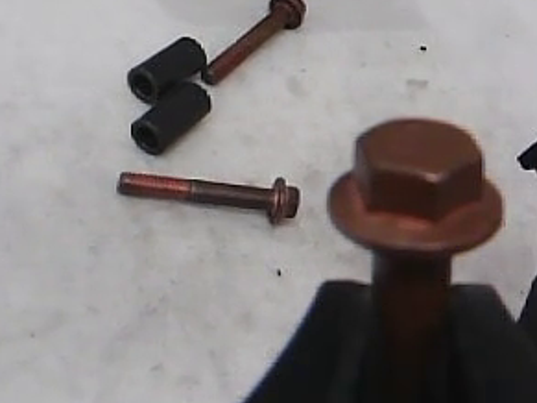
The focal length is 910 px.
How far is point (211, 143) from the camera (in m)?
0.407
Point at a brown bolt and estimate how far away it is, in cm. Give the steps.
Location: (275, 202)
Opposite edges: (124, 194), (299, 201)
Size in the image = √((299 − 124)² + (201 − 194)²) = 175 px
Real size ≈ 7.2 cm
Depth = focal length × real size / size in the image = 910 × 7.2 / 175 = 37.4 cm
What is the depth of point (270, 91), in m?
0.443
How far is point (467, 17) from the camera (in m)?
0.555
